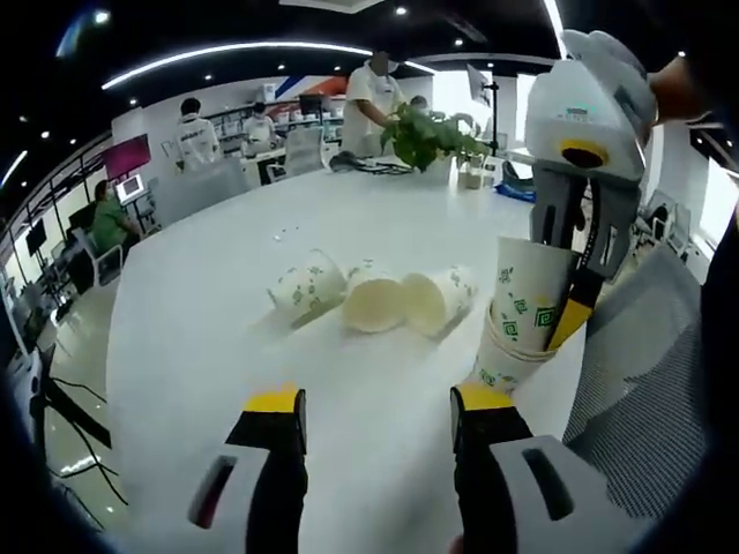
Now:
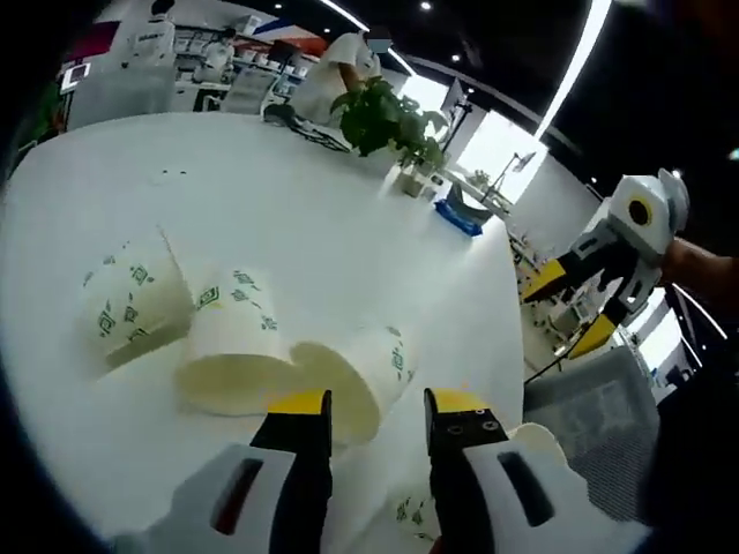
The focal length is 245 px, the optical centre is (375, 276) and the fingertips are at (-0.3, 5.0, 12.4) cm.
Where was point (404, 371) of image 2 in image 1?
[462, 285]
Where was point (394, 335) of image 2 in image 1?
[453, 268]
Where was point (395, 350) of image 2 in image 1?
[452, 273]
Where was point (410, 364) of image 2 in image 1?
[470, 283]
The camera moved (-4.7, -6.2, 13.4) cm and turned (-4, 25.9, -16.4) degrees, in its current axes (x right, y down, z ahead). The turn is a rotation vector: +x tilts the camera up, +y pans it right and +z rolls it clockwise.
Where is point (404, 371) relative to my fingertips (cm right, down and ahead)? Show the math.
In image 1: (462, 285)
Lens distortion: small
With the camera's turn undone = (462, 285) rotated by (4, -25.9, 16.4) degrees = (346, 275)
Shift in y = 275 - 371 = -96 px
Pixels from centre = 275 - 276 = -1 px
Depth = (focal length × move down - pixels from centre × move ahead) / shift = (245 × (-6.2) - (-1) × 13.4) / (-96) = (-1519 - (-13.4)) / (-96) = -1505.6 / (-96) = 15.7 cm
Right of the camera ≈ 2.0 cm
Down from the camera ≈ 6.5 cm
Offset = (right, down, depth) - fingertips = (2.0, 6.5, 15.7) - (-0.3, 5.0, 12.4) = (2.3, 1.5, 3.3) cm
Between the fingers? no
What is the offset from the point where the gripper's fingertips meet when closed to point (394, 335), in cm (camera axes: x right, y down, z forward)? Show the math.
In image 1: (453, 268)
Lens distortion: small
With the camera's turn undone = (453, 268) rotated by (4, -25.9, 16.4) degrees = (343, 257)
Shift in y = 257 - 335 = -78 px
Pixels from centre = 257 - 276 = -19 px
Depth = (focal length × move down - pixels from centre × move ahead) / shift = (245 × (-6.2) - (-19) × 13.4) / (-78) = (-1519 - (-254.6)) / (-78) = -1264.4 / (-78) = 16.2 cm
Right of the camera = (x - centre x) × depth / focal length = (394 - 375) × 16.2 / 245 = 1.3 cm
Down from the camera = (y - centre y) × depth / focal length = (335 - 276) × 16.2 / 245 = 3.9 cm
Offset = (right, down, depth) - fingertips = (1.3, 3.9, 16.2) - (-0.3, 5.0, 12.4) = (1.6, -1.1, 3.8) cm
Between the fingers? no
